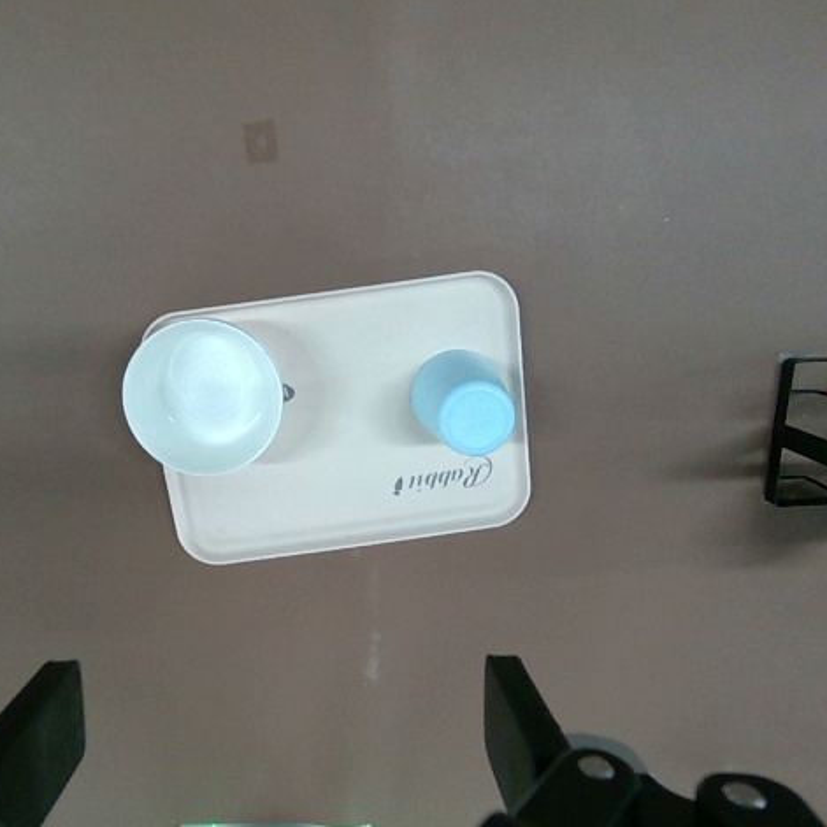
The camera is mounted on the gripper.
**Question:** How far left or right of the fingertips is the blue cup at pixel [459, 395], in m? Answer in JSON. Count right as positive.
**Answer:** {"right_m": 0.101}

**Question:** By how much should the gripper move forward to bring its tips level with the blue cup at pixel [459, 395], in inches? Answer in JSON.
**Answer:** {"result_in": 12.9}

